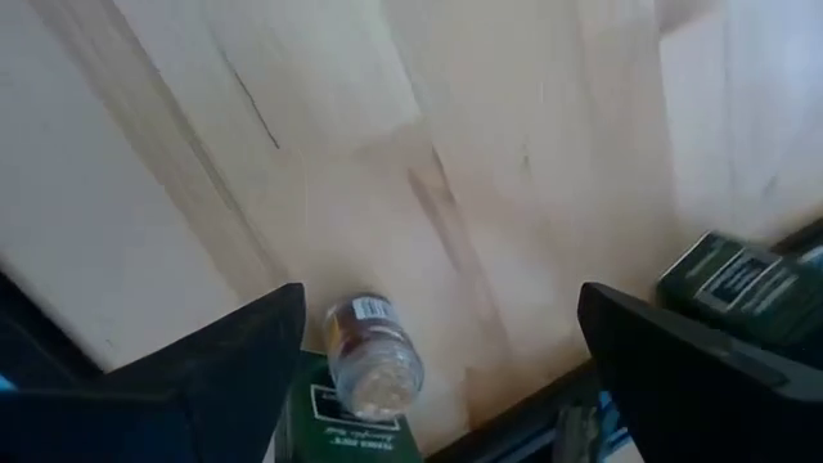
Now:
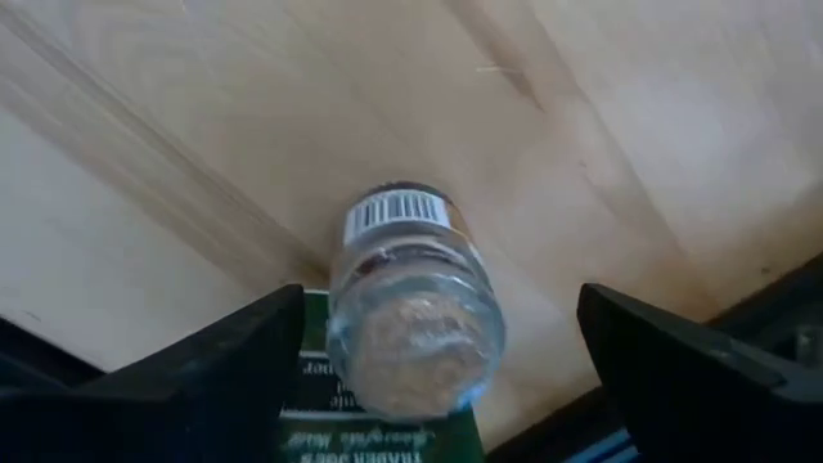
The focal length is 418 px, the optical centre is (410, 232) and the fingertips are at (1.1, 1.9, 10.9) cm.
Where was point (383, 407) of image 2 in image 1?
[368, 413]
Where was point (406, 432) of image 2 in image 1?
[381, 434]
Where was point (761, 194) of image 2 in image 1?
[549, 334]
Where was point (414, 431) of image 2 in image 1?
[385, 434]
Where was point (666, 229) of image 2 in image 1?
[507, 341]
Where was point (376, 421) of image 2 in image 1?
[366, 427]
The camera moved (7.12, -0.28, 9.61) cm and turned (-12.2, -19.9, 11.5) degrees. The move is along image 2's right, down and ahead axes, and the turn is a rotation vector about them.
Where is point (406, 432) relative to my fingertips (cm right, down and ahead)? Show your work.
In image 1: (381, 434)
Lens distortion: small
Without the rotation = (381, 434) rotated by (12.2, 19.9, -11.5) degrees = (557, 327)
Disparity in x = 557 − 406 = 151 px
Pixels from centre = 557 − 410 = 147 px
Depth = (focal length × move right − pixels from centre × move ahead) / disparity = (418 × 7.12 − 147 × 9.61) / 151 = (2976.16 − 1412.67) / 151 = 1563.49 / 151 = 10.4 cm
Right of the camera = (x − centre x) × depth / focal length = (406 − 410) × 10.4 / 418 = -0.1 cm
Down from the camera = (y − centre y) × depth / focal length = (432 − 232) × 10.4 / 418 = 5.0 cm
Offset = (right, down, depth) − fingertips = (-0.1, 5.0, 10.4) − (1.1, 1.9, 10.9) = (-1.2, 3.1, -0.5) cm
Between the fingers? no
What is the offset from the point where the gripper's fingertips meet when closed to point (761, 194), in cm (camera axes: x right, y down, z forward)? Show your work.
In image 1: (549, 334)
Lens distortion: small, but there's too little parallax to triangulate reliably
Depth ≈ 13.7 cm
Right of the camera ≈ 11.7 cm
Down from the camera ≈ -1.2 cm
Offset = (right, down, depth) − fingertips = (11.7, -1.2, 13.7) − (1.1, 1.9, 10.9) = (10.6, -3.1, 2.8) cm
Between the fingers? no
